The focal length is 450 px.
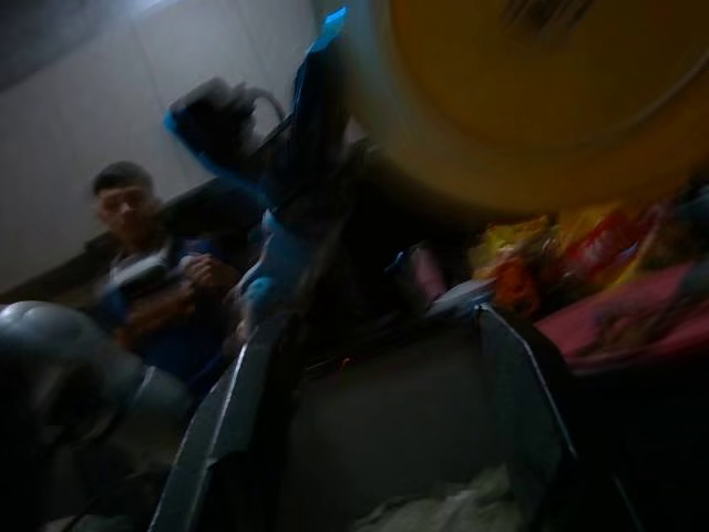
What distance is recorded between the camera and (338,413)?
0.868m

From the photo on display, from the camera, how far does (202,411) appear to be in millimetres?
76

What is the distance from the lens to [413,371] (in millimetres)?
860

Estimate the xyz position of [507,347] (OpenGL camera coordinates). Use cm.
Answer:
(3.2, -2.0, -9.4)

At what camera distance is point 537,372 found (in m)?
0.079

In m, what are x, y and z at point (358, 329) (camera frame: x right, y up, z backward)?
(0.009, -0.151, -0.891)

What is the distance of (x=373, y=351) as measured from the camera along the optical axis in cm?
86.8

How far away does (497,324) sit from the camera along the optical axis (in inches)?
3.97

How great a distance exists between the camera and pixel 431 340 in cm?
85.4

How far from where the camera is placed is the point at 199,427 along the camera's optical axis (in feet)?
0.236

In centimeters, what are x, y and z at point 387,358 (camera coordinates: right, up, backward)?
(6.4, -20.2, -86.5)

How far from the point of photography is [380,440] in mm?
819
